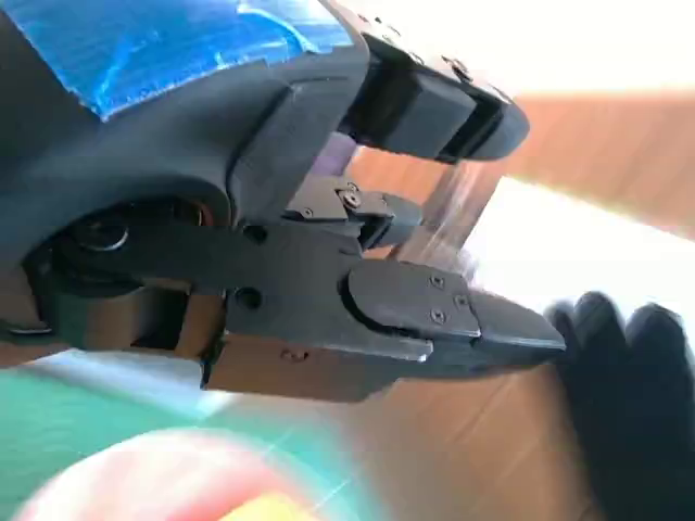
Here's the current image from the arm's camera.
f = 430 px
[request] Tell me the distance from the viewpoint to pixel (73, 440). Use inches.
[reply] It's 13.8 in away.
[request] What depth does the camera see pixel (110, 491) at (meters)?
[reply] Close to 0.238 m.
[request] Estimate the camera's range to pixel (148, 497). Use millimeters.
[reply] Close to 266 mm.
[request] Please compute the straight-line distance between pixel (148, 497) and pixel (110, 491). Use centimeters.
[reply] 3.5 cm
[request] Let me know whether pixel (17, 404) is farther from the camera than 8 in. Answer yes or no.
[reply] Yes
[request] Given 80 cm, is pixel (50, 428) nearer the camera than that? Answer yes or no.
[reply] Yes
